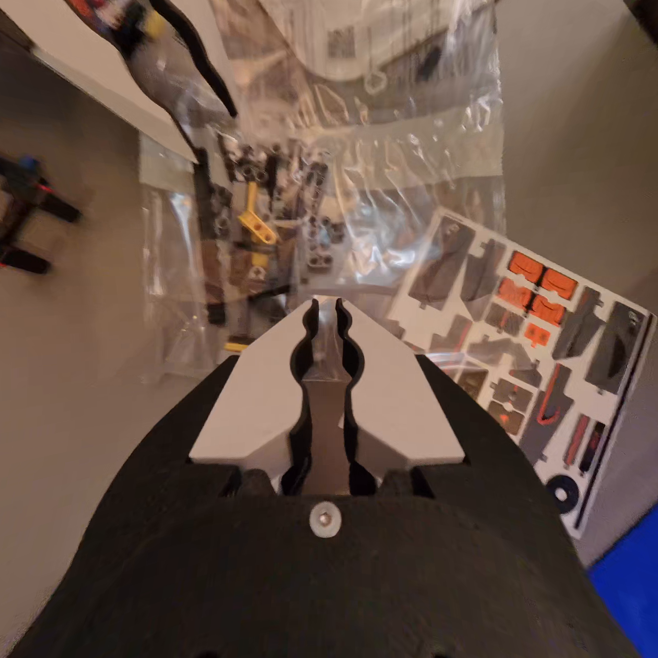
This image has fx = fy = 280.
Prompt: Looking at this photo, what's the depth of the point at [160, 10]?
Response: 12.1 centimeters

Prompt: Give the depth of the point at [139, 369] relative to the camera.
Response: 15.6 centimeters

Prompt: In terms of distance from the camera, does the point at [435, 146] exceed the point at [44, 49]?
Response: yes

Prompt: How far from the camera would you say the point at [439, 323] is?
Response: 17.0 centimeters

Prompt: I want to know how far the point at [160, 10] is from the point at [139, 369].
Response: 16.9 centimeters

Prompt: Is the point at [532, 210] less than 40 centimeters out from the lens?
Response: yes

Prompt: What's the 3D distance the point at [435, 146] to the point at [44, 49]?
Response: 18.7 centimeters

